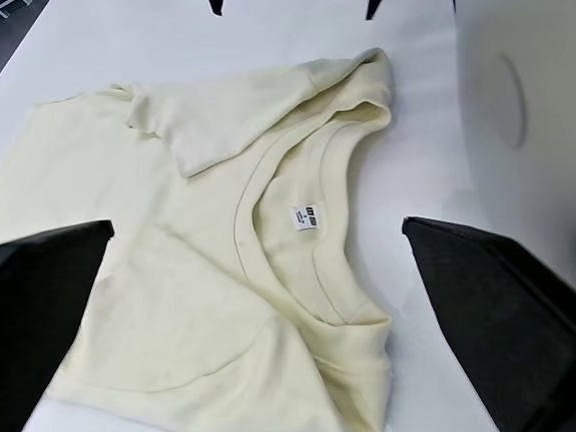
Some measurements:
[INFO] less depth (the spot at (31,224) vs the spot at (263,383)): the spot at (263,383)
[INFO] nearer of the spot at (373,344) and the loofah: not in the image
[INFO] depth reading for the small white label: 20.5 cm
